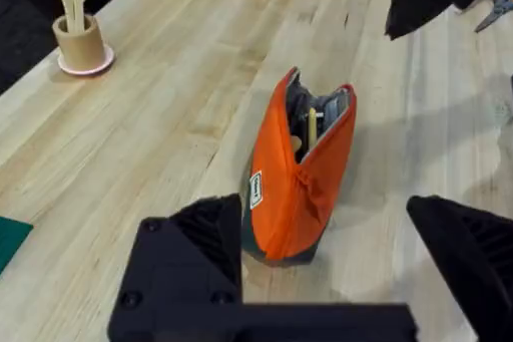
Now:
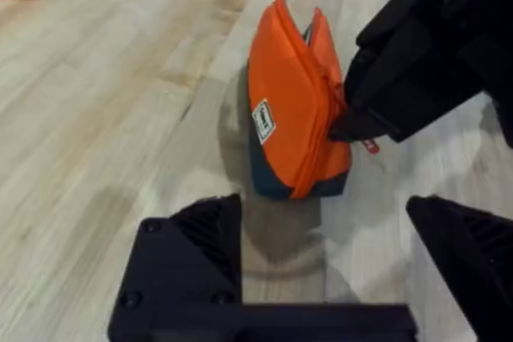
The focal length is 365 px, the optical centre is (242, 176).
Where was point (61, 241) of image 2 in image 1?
[118, 268]
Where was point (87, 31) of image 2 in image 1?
[138, 98]
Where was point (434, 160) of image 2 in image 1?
[439, 184]
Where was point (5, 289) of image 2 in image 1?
[83, 303]
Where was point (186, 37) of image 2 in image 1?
[215, 92]
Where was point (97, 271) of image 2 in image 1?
hidden
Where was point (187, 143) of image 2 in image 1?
[211, 186]
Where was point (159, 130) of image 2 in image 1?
[190, 177]
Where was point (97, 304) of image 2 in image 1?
hidden
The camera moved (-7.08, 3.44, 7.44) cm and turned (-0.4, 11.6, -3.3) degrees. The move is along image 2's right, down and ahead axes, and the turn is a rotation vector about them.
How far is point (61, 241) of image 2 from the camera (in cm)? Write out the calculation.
Match in image 1: (118, 268)
Lens distortion: small
With the camera's turn undone = (118, 268) rotated by (0.4, -11.6, 3.3) degrees = (23, 264)
Disparity in x = 23 − 61 = -38 px
Pixels from centre = 23 − 242 = -219 px
Depth = (focal length × move right − pixels from centre × move ahead) ÷ disparity = (365 × (-7.08) − (-219) × 7.44) ÷ (-38) = (-2584.2 − (-1629.36)) ÷ (-38) = -954.84 ÷ (-38) = 25.1 cm
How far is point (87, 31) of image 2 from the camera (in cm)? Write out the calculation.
Match in image 1: (138, 98)
Lens distortion: small
With the camera's turn undone = (138, 98) rotated by (0.4, -11.6, 3.3) degrees = (57, 80)
Disparity in y = 80 − 31 = 49 px
Pixels from centre = 80 − 176 = -96 px
Depth = (focal length × move down − pixels from centre × move ahead) ÷ disparity = (365 × 3.44 − (-96) × 7.44) ÷ 49 = (1255.6 − (-714.24)) ÷ 49 = 1969.84 ÷ 49 = 40.2 cm
